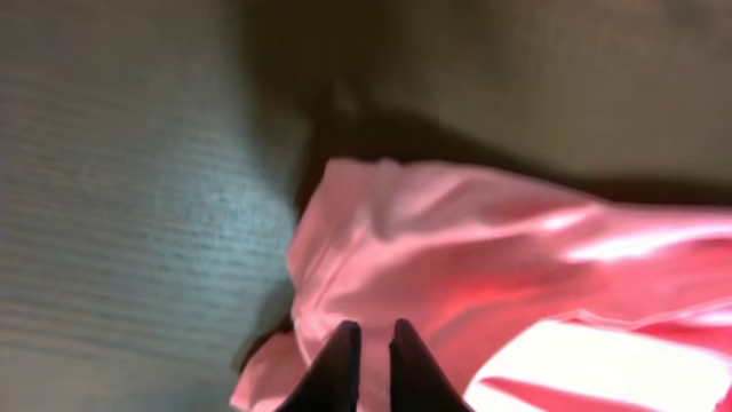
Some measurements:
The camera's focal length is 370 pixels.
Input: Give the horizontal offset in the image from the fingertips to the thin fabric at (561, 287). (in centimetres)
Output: Probably 8.1 centimetres to the right.
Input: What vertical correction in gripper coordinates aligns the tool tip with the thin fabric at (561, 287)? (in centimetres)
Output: The gripper should go 2.5 centimetres down.
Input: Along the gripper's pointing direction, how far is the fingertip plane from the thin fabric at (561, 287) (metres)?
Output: It's 0.053 metres.
